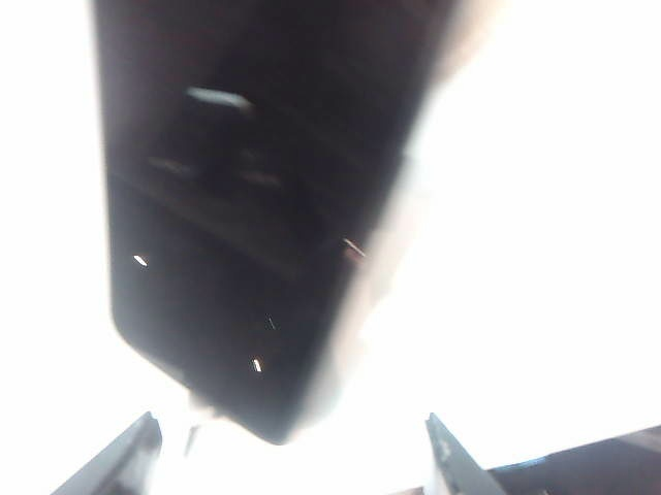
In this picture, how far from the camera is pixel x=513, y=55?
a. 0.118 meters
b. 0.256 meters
a. 0.118 meters
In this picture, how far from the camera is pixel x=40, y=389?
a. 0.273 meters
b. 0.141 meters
a. 0.273 meters
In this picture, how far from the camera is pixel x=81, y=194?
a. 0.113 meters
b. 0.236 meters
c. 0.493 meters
b. 0.236 meters
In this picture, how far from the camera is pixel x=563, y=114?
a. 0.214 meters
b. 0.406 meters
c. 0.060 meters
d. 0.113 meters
d. 0.113 meters
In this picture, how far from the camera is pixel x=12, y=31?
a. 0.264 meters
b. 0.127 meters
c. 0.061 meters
a. 0.264 meters
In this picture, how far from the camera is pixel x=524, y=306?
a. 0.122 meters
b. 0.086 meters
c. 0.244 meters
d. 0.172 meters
a. 0.122 meters
